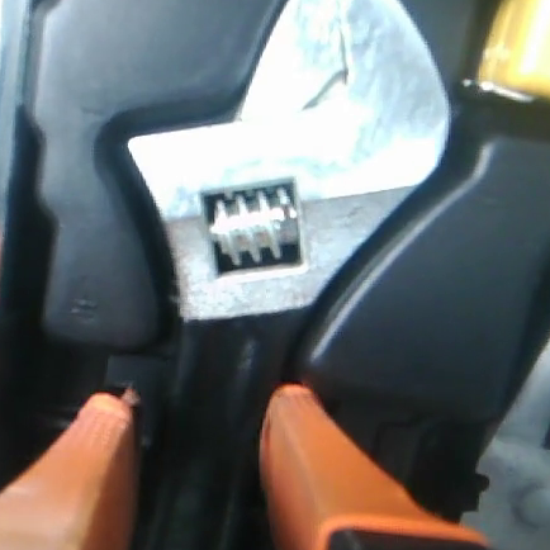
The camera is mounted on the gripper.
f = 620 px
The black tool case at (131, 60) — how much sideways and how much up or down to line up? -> 1.2cm left and 6.7cm up should do it.
